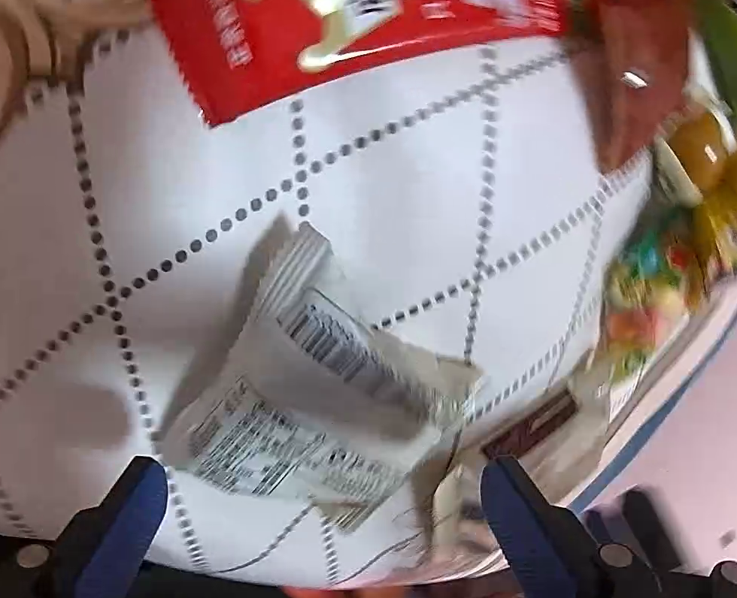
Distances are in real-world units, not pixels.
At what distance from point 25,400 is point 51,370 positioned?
0.01 metres

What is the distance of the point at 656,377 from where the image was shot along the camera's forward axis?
0.888 feet

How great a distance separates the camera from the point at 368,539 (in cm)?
18.6

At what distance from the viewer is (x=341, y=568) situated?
0.18m

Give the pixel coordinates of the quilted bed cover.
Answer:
(18, 243)

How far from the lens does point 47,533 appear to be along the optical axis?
0.11m

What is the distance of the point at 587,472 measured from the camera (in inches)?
8.74

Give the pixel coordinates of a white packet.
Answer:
(311, 393)

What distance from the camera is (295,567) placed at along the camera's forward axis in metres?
0.17

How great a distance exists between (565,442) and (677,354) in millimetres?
133

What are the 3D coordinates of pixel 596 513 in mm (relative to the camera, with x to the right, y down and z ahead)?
(97, 86, 160)

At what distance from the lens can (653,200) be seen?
17.8cm

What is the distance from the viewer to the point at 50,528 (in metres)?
0.11

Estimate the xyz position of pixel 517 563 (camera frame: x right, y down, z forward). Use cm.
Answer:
(3.4, 5.6, 8.4)
